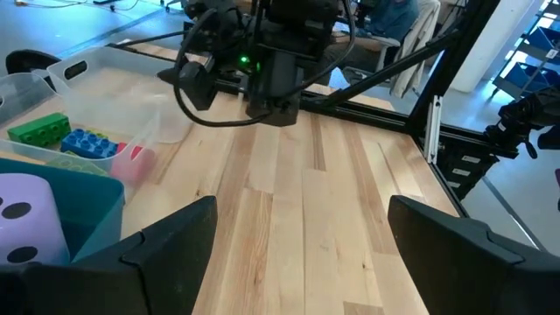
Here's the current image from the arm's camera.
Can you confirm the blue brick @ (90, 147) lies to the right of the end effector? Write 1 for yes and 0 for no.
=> 0
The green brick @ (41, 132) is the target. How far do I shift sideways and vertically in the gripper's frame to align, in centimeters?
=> It's 32.7 cm left and 3.6 cm down in the gripper's frame.
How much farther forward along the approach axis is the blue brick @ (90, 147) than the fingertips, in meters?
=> I'd say 0.247 m.
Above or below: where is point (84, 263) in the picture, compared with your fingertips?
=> Point (84, 263) appears below the fingertips in the picture.
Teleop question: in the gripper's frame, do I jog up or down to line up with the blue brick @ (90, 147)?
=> In gripper coordinates, the vertical direction toward the blue brick @ (90, 147) is down.
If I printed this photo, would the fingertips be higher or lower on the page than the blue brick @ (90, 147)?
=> In the photo, the fingertips appear lower than the blue brick @ (90, 147).
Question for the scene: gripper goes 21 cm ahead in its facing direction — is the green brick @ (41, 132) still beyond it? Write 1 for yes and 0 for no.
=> 1
